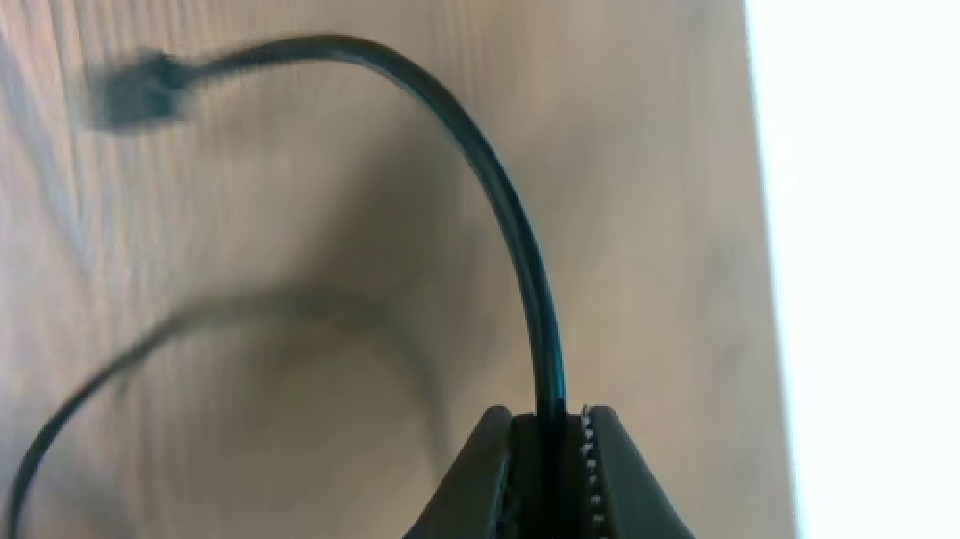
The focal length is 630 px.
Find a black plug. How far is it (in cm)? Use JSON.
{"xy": [137, 89], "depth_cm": 25.6}
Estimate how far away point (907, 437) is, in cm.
53.8
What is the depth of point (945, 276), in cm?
49.6
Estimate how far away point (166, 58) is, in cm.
26.3
